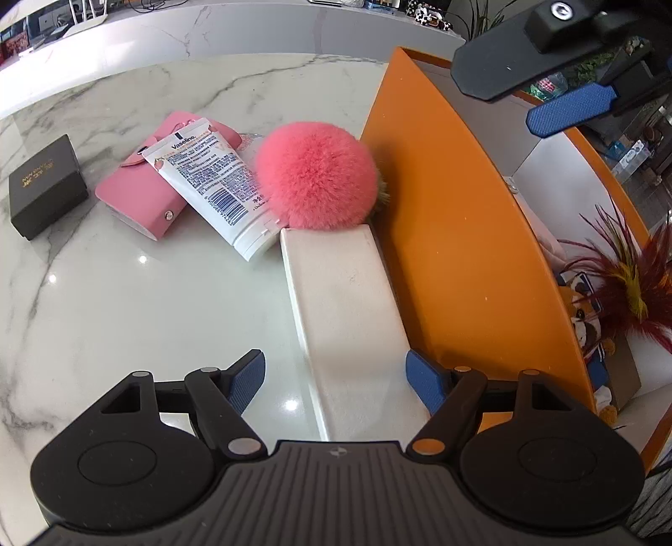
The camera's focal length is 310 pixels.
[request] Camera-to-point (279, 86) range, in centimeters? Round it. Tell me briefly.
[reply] 30 centimetres, roughly.
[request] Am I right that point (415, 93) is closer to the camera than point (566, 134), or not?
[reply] yes
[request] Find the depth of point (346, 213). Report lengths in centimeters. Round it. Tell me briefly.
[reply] That's 17 centimetres.
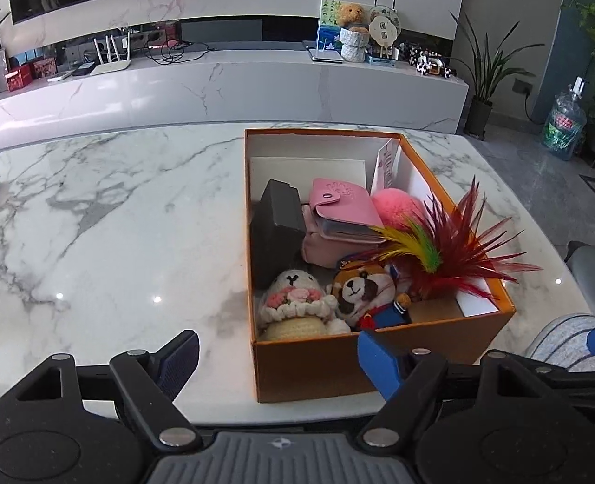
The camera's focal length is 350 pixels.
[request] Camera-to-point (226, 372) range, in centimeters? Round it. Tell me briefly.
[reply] 29 centimetres, roughly.
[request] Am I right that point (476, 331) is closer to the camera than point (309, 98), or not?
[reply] yes
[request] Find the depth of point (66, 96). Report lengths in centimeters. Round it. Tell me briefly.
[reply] That's 124 centimetres.
